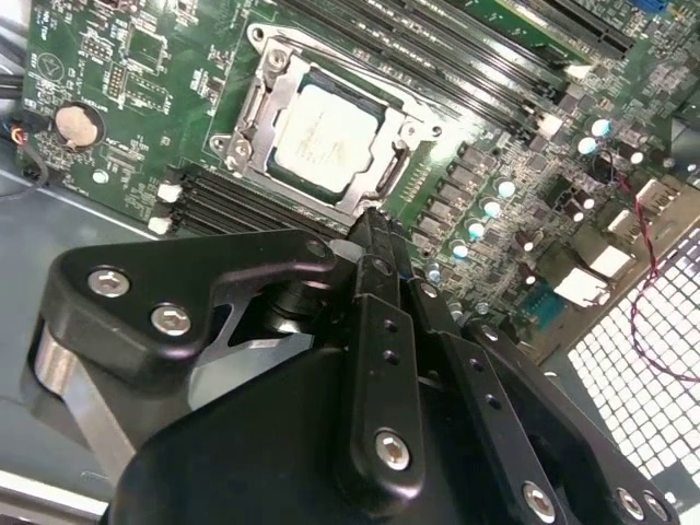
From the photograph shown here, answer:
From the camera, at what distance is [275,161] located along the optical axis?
0.22 m

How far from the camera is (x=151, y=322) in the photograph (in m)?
0.07

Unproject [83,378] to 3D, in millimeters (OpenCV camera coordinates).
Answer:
(-41, 18, 66)

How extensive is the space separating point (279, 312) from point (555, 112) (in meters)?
0.16

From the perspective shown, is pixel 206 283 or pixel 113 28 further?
pixel 113 28

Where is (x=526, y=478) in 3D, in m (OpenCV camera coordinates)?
(0.028, 0.034, 0.068)

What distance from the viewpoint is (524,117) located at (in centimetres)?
20.1

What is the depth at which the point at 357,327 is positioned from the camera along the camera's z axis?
0.291 feet

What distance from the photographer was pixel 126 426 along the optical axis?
0.202 feet

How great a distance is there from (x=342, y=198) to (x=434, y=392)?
0.488 feet

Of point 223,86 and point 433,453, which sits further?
point 223,86

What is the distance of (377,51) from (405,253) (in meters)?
0.10

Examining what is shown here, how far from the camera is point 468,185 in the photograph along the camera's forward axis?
0.23m

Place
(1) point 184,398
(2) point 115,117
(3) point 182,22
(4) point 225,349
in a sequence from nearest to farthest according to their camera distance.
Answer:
(1) point 184,398, (4) point 225,349, (3) point 182,22, (2) point 115,117

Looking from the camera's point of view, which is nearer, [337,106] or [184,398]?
[184,398]

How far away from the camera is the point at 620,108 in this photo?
203 millimetres

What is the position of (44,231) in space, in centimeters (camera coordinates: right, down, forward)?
(-14.8, -1.4, 20.9)

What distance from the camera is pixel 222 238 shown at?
0.311 ft

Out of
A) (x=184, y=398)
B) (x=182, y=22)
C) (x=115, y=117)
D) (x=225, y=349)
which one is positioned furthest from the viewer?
(x=115, y=117)

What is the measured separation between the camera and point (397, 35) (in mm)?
190

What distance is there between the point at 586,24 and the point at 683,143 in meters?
0.08

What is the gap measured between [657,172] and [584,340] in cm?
9.1

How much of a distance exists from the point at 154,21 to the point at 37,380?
0.584 feet
